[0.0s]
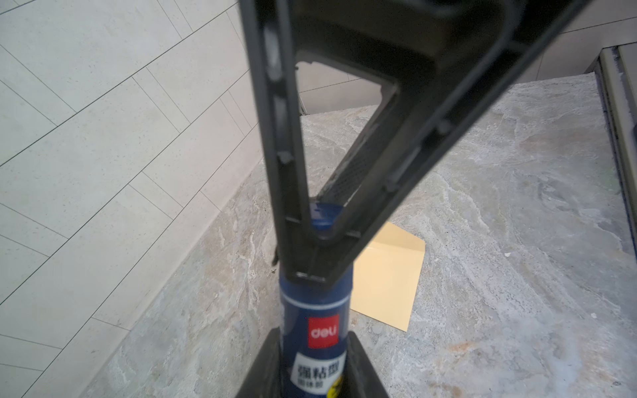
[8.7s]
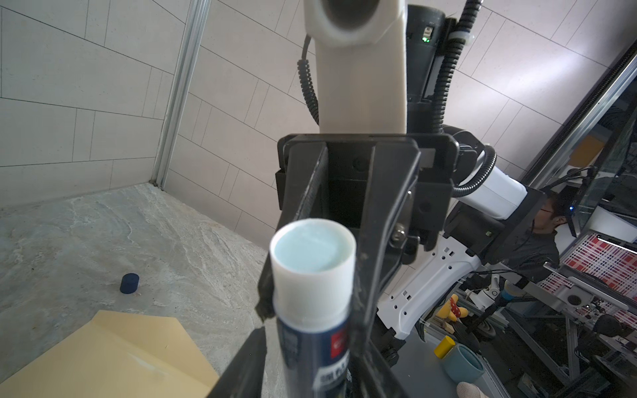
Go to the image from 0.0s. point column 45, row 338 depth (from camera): 41 centimetres.
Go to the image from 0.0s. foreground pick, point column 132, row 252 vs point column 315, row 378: Point column 315, row 378.
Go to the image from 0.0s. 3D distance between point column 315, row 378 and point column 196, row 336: 42 centimetres.
